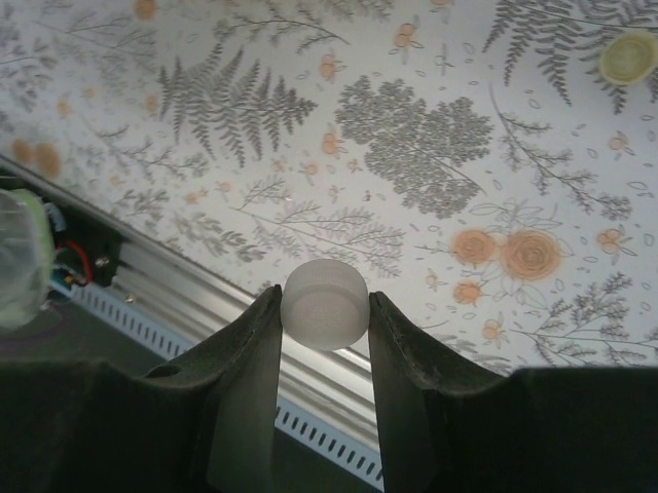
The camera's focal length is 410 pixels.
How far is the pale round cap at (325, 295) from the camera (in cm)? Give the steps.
True size ≈ 3.2 cm
Edges: (325, 260), (325, 350)
Size in the image = 350 - 260 = 90 px
Distance from the camera = focal length * true size / size in the image = 410 * 3.2 / 90 = 14.6 cm
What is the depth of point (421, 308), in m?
0.344
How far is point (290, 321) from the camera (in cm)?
14.1
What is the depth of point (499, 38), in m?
0.275
